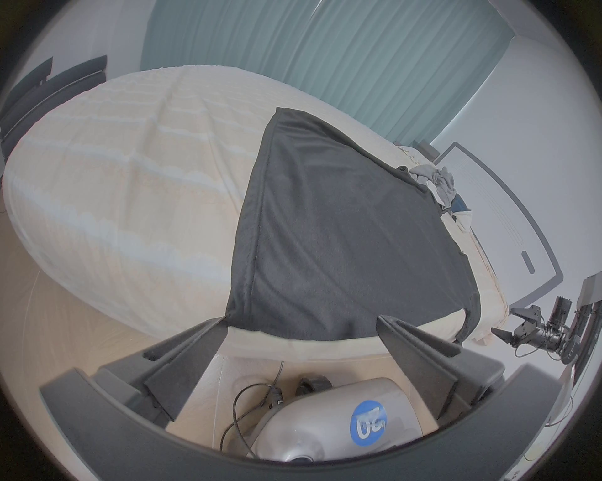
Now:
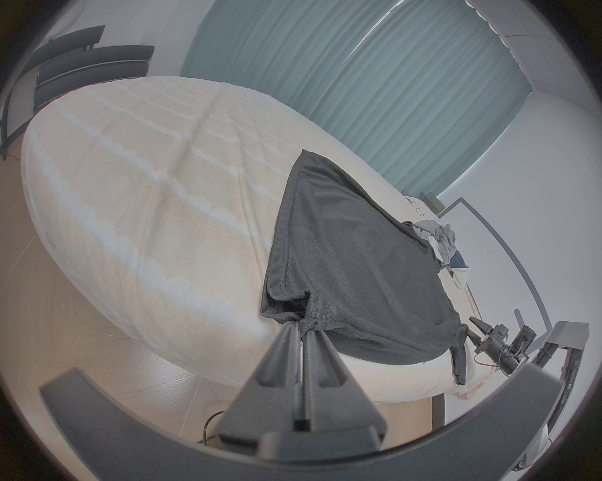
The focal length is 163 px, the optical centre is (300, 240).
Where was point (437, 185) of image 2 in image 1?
[429, 132]
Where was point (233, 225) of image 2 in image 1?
[208, 184]
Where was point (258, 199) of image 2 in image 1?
[232, 157]
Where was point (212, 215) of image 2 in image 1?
[185, 179]
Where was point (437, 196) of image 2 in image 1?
[431, 143]
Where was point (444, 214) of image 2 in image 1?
[440, 160]
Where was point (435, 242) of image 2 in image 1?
[433, 186]
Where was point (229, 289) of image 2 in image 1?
[210, 244]
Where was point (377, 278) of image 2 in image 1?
[375, 219]
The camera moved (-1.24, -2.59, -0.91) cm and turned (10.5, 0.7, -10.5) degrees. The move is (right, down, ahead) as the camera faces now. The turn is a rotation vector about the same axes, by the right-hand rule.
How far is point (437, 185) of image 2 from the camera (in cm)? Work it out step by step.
Same point in image 1: (429, 132)
Lens distortion: too large to triangulate
Estimated depth ≈ 148.0 cm
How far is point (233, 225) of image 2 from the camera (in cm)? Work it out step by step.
Same point in image 1: (208, 184)
Lens distortion: too large to triangulate
Estimated depth ≈ 14.4 cm
